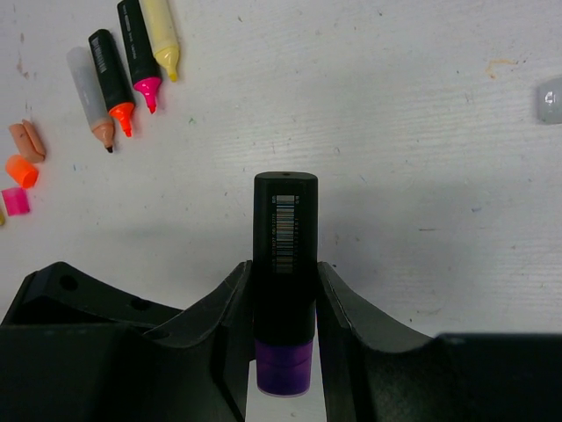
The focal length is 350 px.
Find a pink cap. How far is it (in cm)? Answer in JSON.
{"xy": [14, 197], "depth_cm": 38.8}
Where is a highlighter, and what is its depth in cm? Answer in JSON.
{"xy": [118, 96], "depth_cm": 30.4}
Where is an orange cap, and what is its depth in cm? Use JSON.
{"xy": [22, 170], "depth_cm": 37.3}
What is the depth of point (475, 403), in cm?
3.0
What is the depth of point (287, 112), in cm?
26.1
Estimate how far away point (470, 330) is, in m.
0.231
